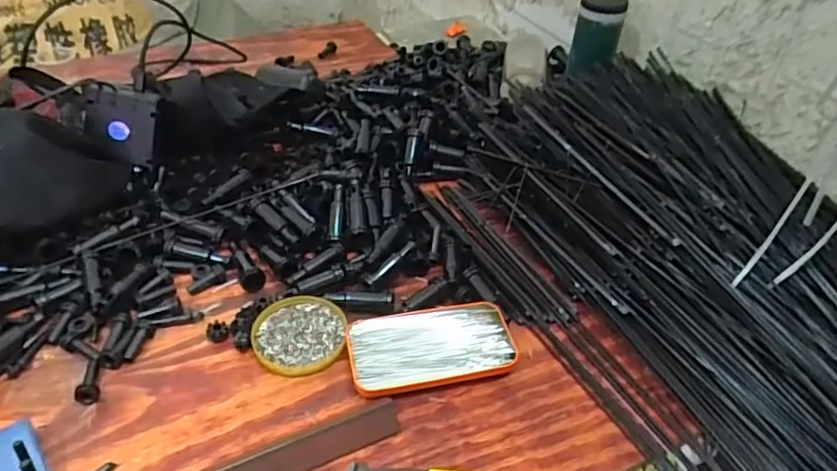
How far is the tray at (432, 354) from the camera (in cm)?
53.9
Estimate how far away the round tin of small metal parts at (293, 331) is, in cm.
54.9
